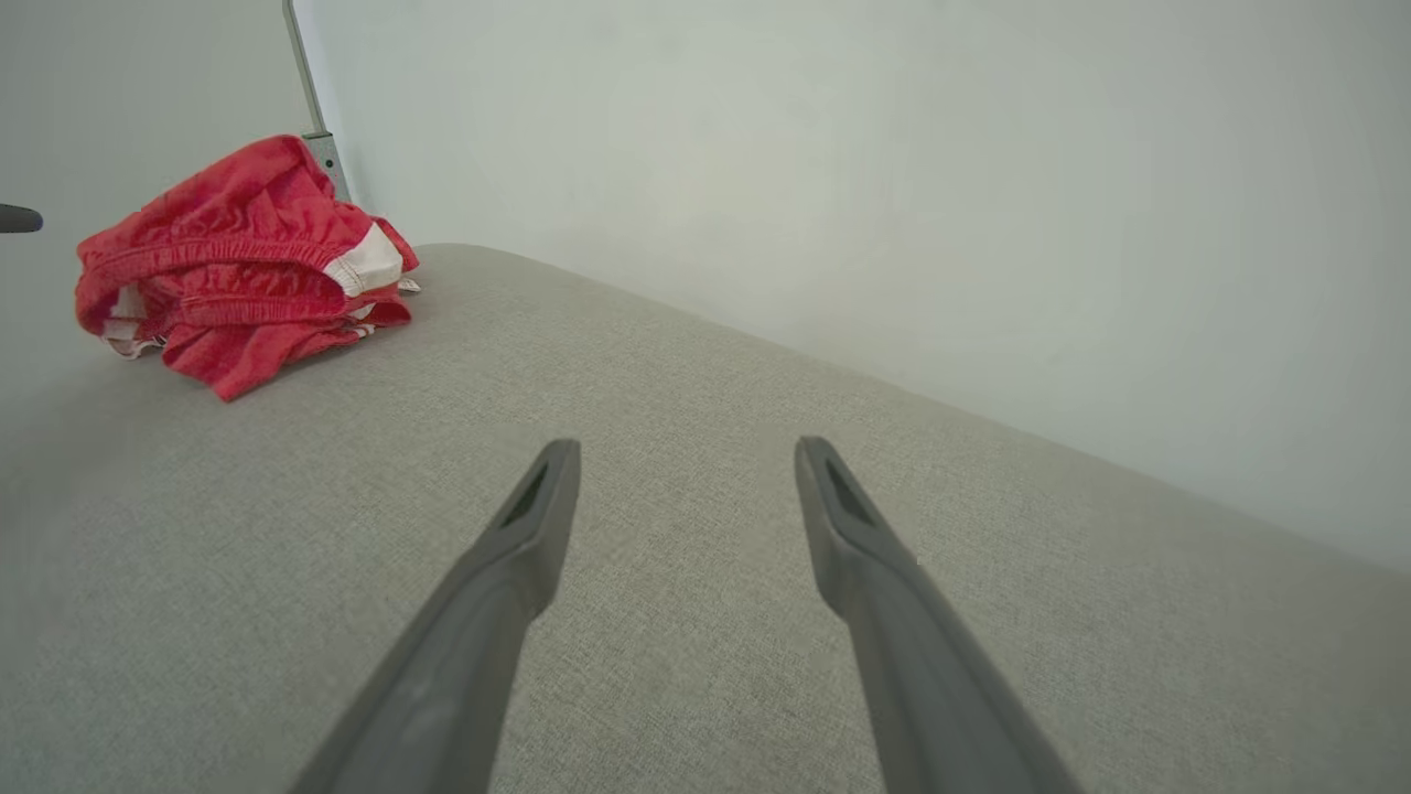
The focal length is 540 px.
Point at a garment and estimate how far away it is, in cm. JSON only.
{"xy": [233, 266], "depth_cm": 31.4}
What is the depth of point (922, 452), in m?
0.307
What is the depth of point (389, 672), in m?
0.059
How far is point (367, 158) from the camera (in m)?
0.877
